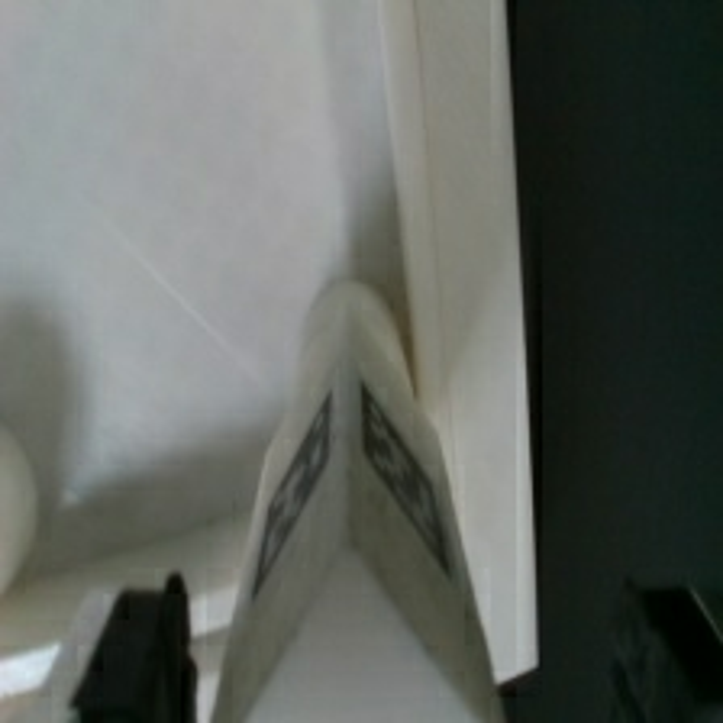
**Question:** What's the range from the camera to the surface at (133, 104)?
**Answer:** 14.1 cm

**Question:** Which lies at the greater depth: the surface at (405, 66) or the surface at (579, 624)?
**Answer:** the surface at (579, 624)

**Question:** Tell me how far into the scene the surface at (530, 50) sits, measured from the camera.
**Answer:** 14.6 cm

**Question:** How far is the surface at (592, 114) from the surface at (666, 343)?
**Answer:** 5.0 cm

**Question:** The surface at (579, 624) to the surface at (398, 308), how far?
**Answer:** 9.2 cm

